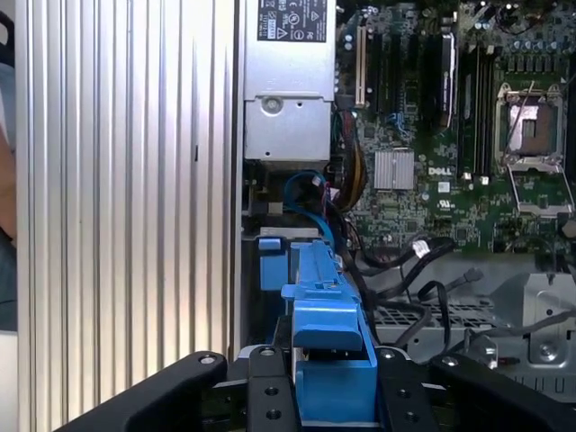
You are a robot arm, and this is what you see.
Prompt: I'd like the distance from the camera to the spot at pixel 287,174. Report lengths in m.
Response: 0.341

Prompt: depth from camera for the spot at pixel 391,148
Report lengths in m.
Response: 0.400

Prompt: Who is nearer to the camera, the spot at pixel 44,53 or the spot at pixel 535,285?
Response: spot at pixel 535,285

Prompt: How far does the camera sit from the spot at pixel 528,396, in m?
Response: 0.093

